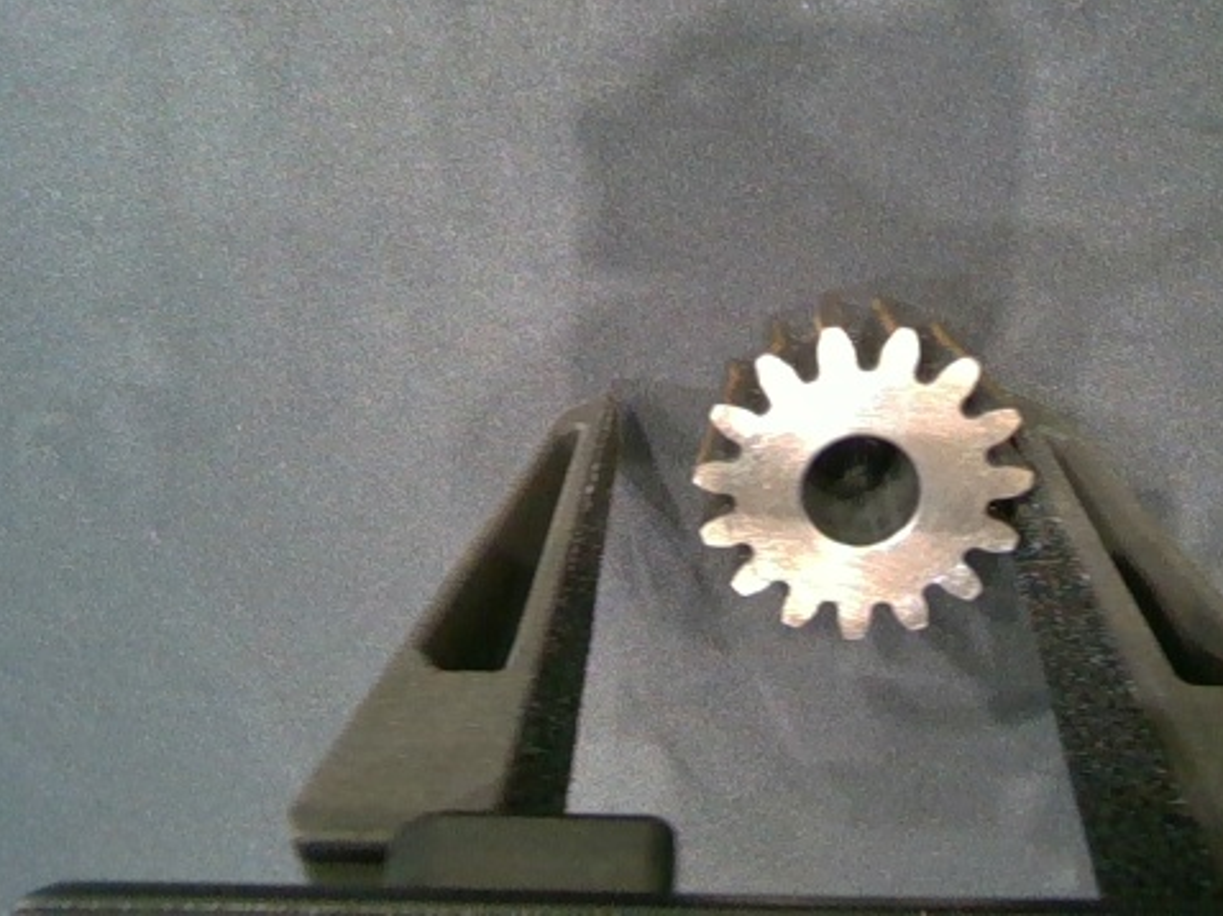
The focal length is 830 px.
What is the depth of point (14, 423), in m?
0.134
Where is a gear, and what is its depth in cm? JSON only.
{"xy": [860, 482], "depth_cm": 11.9}
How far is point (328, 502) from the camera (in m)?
0.135
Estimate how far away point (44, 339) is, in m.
0.129
